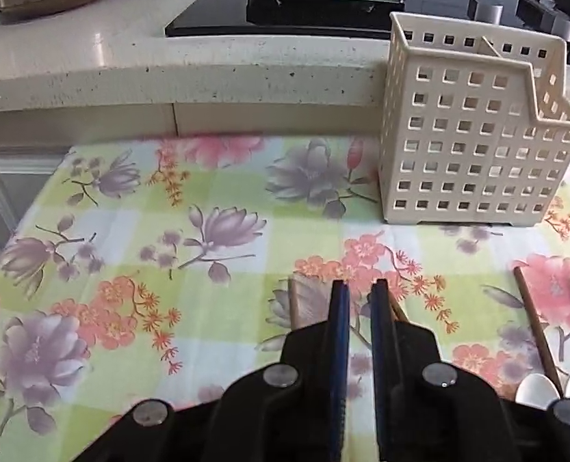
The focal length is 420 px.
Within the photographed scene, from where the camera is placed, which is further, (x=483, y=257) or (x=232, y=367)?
(x=483, y=257)

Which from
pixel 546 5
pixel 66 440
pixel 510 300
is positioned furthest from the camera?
pixel 546 5

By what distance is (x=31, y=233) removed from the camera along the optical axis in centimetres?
33.2

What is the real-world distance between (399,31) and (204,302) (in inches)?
8.77

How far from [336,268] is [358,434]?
4.86 inches

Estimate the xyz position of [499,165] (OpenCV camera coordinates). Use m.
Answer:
(0.155, -0.047, 0.275)

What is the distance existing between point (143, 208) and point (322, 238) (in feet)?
0.514

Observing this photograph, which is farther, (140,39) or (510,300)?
(140,39)

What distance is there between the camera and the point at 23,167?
0.468 metres

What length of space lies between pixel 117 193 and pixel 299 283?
0.194 m

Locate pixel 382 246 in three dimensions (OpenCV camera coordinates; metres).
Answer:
(0.073, 0.012, 0.312)

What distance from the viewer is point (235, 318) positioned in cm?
27.2

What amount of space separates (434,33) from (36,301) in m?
0.369

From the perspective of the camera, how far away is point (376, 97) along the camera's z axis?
34.0 centimetres

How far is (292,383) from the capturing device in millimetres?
81

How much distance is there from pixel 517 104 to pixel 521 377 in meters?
0.180

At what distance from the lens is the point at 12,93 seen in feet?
1.186

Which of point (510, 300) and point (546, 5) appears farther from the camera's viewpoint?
point (546, 5)

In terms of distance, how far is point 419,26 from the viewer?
28.0 centimetres

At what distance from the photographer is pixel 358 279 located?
0.290 meters

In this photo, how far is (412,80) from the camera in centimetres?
23.8

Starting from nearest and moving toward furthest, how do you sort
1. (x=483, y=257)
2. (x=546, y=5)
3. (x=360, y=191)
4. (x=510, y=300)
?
(x=510, y=300)
(x=483, y=257)
(x=360, y=191)
(x=546, y=5)

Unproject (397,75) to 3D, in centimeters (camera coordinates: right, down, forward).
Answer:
(7.5, -10.6, 26.5)
